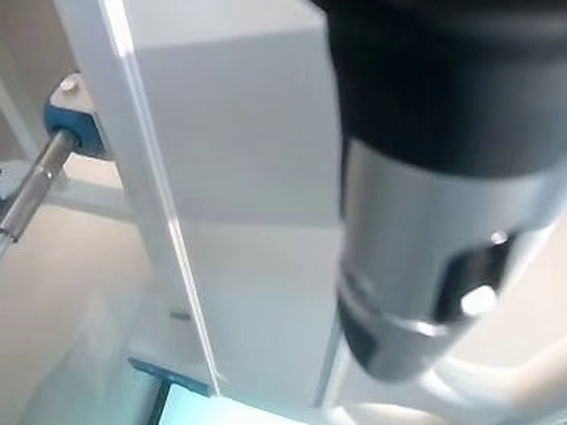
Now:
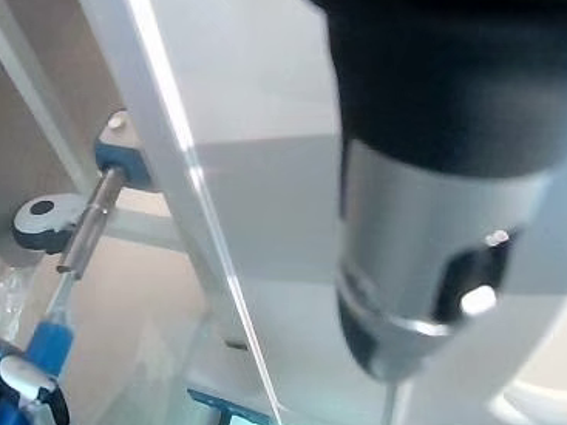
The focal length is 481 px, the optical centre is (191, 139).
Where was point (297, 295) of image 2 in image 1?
[245, 270]
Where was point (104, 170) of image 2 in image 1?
[52, 134]
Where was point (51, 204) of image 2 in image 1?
out of view
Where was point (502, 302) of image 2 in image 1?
hidden
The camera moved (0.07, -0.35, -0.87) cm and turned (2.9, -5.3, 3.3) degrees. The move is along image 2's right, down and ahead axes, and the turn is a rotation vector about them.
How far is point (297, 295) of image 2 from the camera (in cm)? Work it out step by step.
Match in image 1: (245, 270)
Lens distortion: small
With the camera's turn undone = (245, 270) rotated by (-2.9, 5.3, -3.3) degrees = (300, 294)
Shift in x = 300 - 297 = 3 px, too small to triangulate
Depth ≈ 33.1 cm
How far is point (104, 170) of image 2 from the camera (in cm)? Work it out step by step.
Match in image 1: (52, 134)
Lens distortion: small
With the camera's turn undone = (52, 134) rotated by (-2.9, 5.3, -3.3) degrees = (100, 165)
Shift in y = 165 - 170 = -5 px, too small to triangulate
Depth ≈ 39.1 cm
